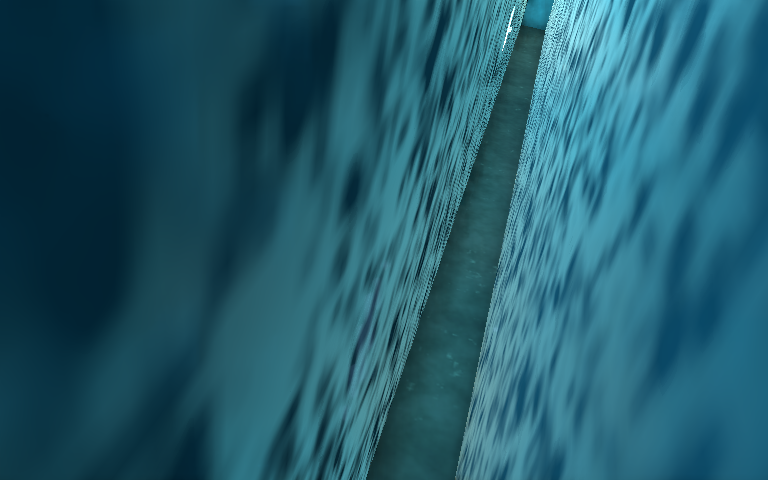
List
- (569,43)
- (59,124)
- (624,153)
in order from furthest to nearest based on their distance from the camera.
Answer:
(569,43) → (624,153) → (59,124)

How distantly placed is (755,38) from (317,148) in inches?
4.75

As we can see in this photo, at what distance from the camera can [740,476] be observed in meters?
0.11

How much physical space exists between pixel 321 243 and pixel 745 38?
0.13 m

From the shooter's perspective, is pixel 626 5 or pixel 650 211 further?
pixel 626 5

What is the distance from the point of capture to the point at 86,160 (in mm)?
67

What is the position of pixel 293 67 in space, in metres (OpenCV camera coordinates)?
(-0.018, -0.034, 0.120)

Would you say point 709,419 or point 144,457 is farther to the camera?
point 709,419

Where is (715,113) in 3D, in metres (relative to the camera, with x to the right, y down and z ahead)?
(0.097, -0.037, 0.180)

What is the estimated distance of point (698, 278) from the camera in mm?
157

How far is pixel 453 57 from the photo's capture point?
39.2cm

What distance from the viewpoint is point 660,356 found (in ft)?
0.55

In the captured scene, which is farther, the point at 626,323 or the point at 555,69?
the point at 555,69

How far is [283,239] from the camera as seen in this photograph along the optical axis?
5.69 inches

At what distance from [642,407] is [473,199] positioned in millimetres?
1130

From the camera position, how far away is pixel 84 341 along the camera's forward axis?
7.6 cm

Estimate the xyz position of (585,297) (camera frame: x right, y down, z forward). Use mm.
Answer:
(94, 27, 287)

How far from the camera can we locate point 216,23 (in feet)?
0.28

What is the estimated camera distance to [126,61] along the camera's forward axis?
0.226 feet

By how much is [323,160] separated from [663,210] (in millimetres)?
117

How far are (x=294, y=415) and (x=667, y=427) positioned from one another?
0.12m

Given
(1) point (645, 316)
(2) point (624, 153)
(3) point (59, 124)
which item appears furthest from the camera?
(2) point (624, 153)

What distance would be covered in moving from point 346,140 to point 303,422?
0.376 ft
